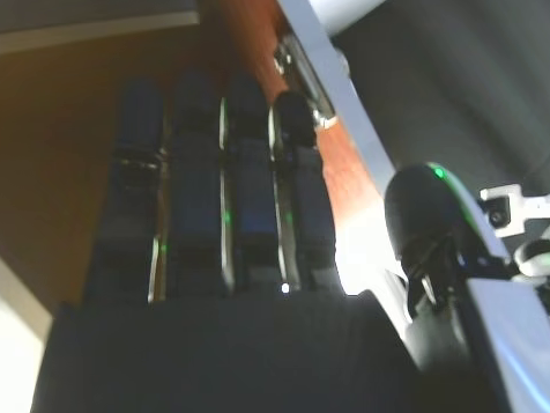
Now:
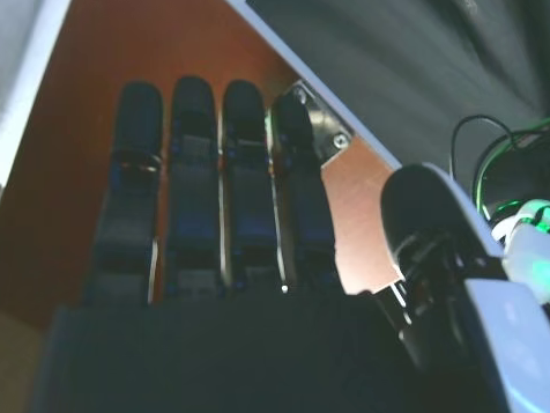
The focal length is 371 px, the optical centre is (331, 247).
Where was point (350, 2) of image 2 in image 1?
[503, 5]
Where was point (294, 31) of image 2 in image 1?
[443, 15]
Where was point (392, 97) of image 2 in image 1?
[506, 103]
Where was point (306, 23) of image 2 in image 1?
[457, 12]
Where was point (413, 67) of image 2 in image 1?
[536, 81]
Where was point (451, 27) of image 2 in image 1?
out of view
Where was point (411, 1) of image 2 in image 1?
out of view
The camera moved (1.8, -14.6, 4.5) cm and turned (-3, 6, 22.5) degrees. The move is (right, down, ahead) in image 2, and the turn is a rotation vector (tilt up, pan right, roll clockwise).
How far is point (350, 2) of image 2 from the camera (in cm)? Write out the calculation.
In image 1: (503, 5)
Lens distortion: too large to triangulate
Depth by eye ≈ 61.9 cm
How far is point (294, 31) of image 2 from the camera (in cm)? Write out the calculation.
In image 1: (443, 15)
Lens distortion: too large to triangulate
Depth by eye ≈ 66.5 cm
